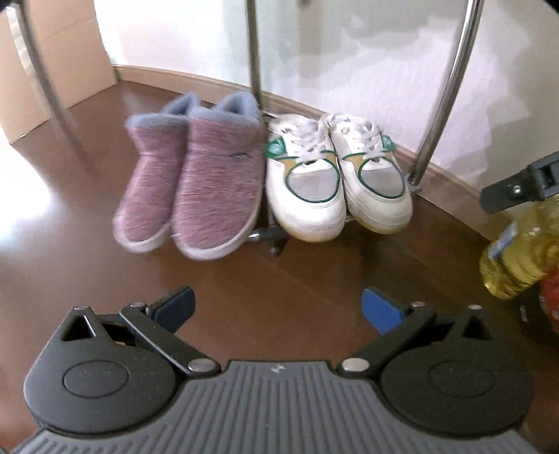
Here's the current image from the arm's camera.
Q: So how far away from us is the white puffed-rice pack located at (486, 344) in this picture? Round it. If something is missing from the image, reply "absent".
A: absent
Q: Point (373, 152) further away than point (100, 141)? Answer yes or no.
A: no
